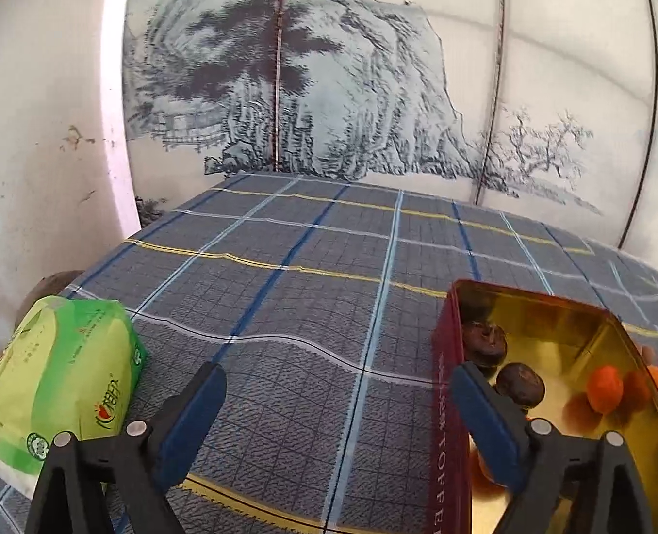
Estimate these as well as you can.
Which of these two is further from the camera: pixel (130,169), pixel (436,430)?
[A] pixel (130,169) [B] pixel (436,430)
A
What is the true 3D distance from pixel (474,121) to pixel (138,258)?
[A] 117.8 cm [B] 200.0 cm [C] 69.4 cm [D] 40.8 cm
C
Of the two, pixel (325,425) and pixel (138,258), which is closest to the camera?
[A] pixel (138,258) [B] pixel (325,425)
B
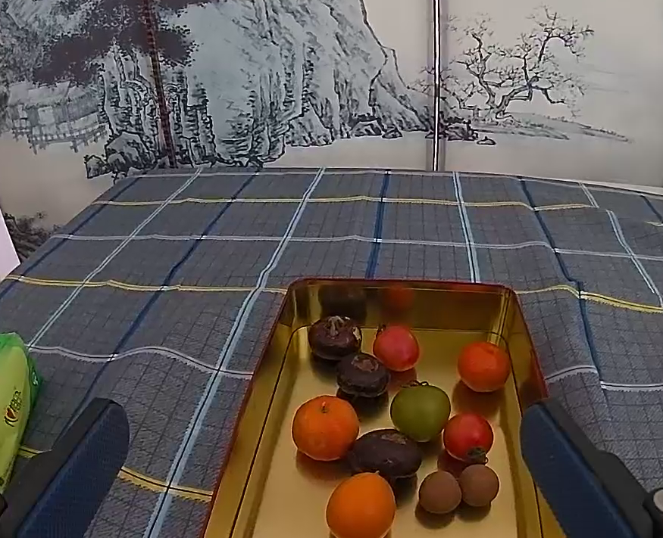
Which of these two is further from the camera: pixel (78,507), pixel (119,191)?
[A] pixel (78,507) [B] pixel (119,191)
B
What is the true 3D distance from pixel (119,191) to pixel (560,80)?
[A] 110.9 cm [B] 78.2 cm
B
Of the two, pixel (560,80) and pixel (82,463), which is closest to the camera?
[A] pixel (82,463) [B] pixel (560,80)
A
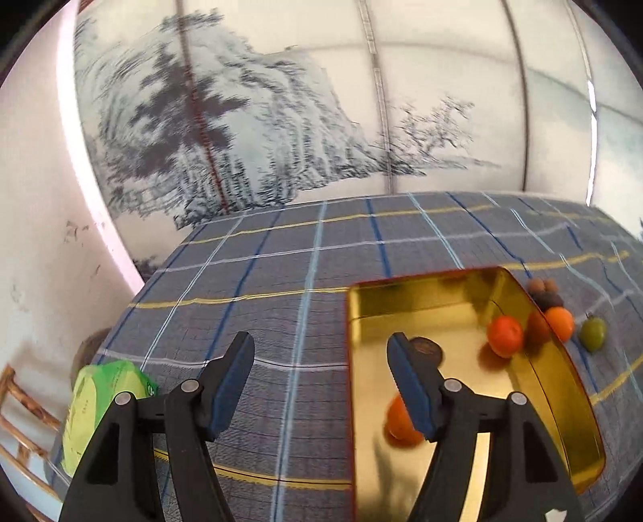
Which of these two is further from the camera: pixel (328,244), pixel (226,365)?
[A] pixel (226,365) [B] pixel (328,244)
B
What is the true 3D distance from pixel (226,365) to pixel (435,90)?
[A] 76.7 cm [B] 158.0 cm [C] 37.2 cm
A
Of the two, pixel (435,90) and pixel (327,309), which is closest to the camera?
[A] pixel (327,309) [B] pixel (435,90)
A
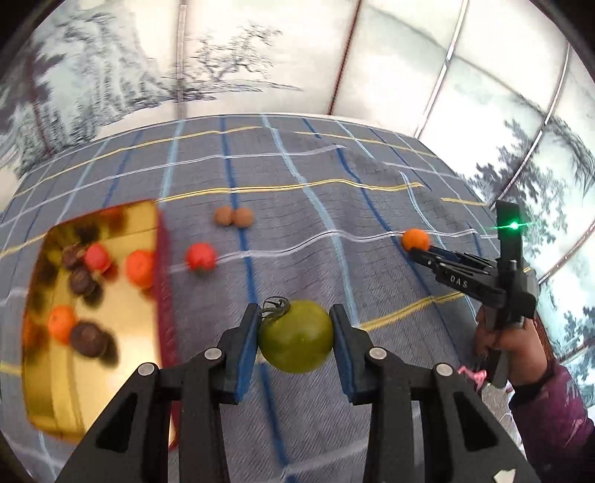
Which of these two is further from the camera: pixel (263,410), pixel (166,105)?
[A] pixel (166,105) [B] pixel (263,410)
A
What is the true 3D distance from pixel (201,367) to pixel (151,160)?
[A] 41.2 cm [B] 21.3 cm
A
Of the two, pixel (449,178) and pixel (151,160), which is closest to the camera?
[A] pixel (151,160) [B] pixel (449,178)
A
